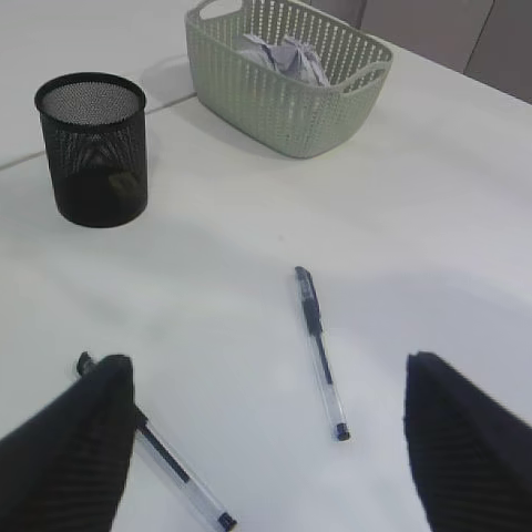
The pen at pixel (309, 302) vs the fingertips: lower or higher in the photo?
higher

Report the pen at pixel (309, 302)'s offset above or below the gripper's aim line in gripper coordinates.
0.123 metres down

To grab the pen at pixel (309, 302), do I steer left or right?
right

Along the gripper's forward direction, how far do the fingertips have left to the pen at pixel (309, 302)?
0.287 metres

